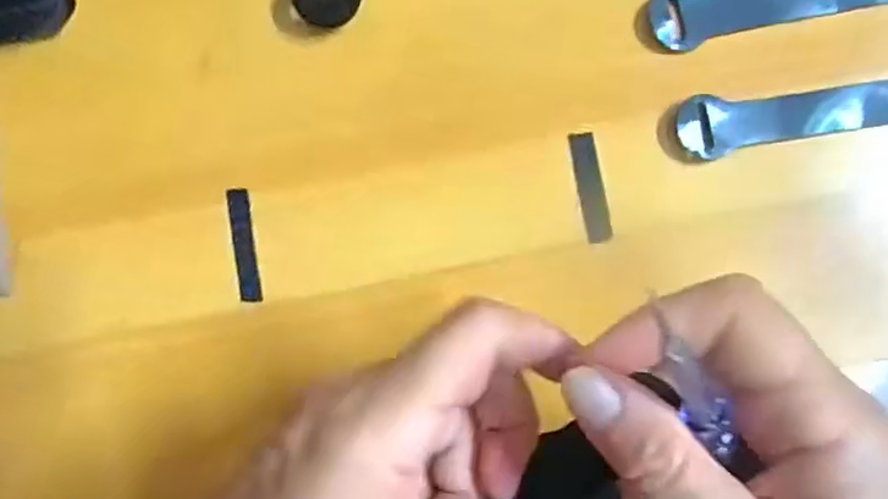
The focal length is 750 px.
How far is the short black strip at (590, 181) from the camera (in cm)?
31.8
